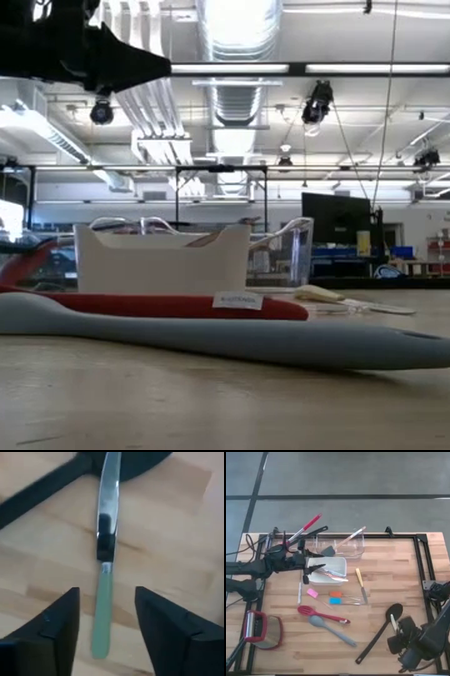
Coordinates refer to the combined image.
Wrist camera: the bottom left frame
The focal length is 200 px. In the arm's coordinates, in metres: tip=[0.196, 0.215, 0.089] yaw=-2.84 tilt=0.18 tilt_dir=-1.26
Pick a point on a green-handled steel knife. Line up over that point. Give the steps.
Green-handled steel knife: pixel (105, 564)
Going straight down, the gripper lands at: (103, 563)
Offset right in the image ≈ 0.001 m
Offset up in the image ≈ 0.000 m
Image right, in the arm's axes = (cos(yaw), sin(yaw)) = (cos(-2.84), sin(-2.84)) = (-0.955, -0.297)
Image up, in the arm's axes = (-sin(yaw), cos(yaw)) = (0.297, -0.955)
Move = offset right × image right + offset up × image up = 0.001 × (-0.955, -0.297) + 0.000 × (0.297, -0.955) = (-0.001, 0.000) m
Target = tip + move = (0.196, 0.215) + (-0.001, 0.000) = (0.195, 0.215) m
Length of the move = √((-0.001)² + 0.000²) = 0.001 m
Lined up before the move (within 0.02 m)? 0.001 < 0.02, so yes
